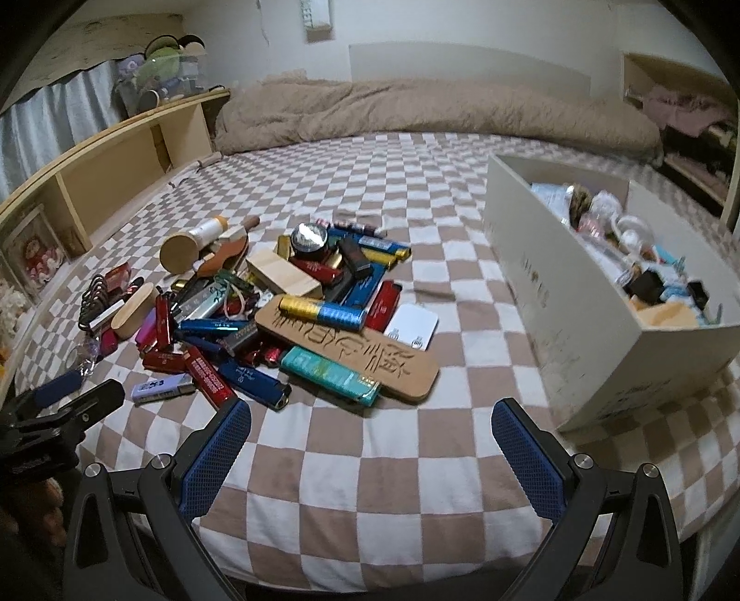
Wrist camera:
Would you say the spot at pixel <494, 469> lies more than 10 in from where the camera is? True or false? False.
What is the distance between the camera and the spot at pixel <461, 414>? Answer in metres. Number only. 0.186
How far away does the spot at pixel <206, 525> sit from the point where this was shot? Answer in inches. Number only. 5.3
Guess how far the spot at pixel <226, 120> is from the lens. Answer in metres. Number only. 0.826
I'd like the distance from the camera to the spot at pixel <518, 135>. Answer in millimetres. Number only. 762
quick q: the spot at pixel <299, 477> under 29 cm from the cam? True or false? True.
